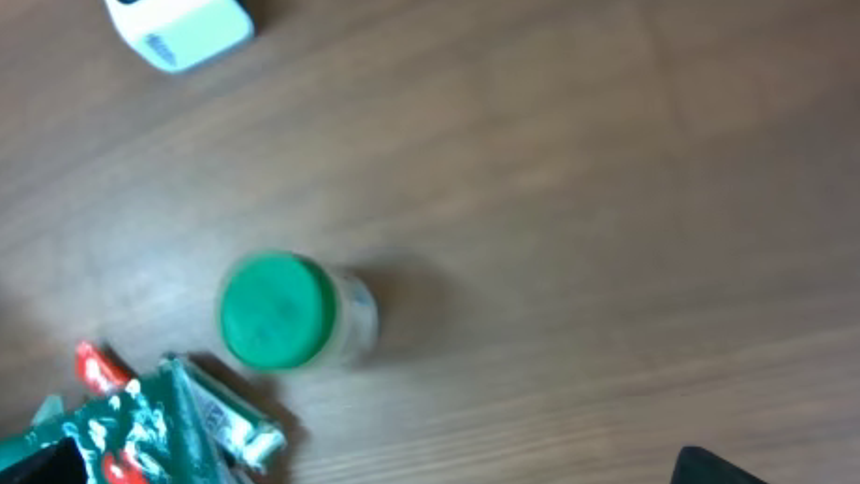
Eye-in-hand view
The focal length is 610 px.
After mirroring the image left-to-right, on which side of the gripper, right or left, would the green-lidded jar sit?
right
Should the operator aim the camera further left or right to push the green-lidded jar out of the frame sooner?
right
